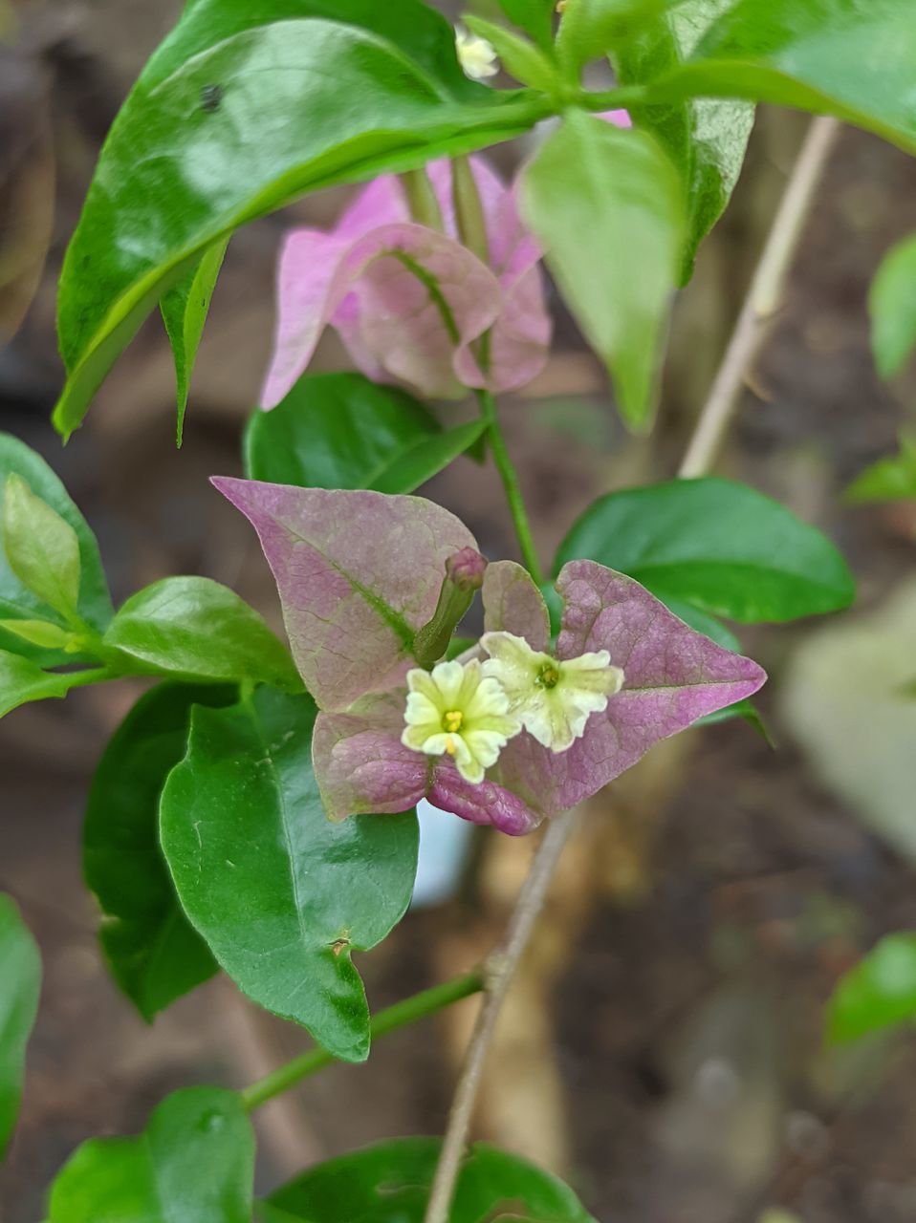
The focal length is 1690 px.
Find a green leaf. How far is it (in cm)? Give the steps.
Position in the image: (245, 161)
Opposite edges: (61, 283), (410, 59)
Size in pixels = √((410 − 61)² + (283 − 59)²) = 415 px
Real size ≈ 4.4 cm
Depth = focal length × real size ÷ size in pixels = 1690 × 4.4 ÷ 415 = 17.9 cm
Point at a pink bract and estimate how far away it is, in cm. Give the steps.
Position in the image: (396, 590)
Opposite edges: (219, 488), (680, 728)
Size in pixels = √((680 − 219)² + (728 − 488)²) = 520 px
Real size ≈ 6.0 cm
Depth = focal length × real size ÷ size in pixels = 1690 × 6.0 ÷ 520 = 19.5 cm
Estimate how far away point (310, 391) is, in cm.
24.5
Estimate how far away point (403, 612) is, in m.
0.198
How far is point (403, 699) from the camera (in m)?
0.200
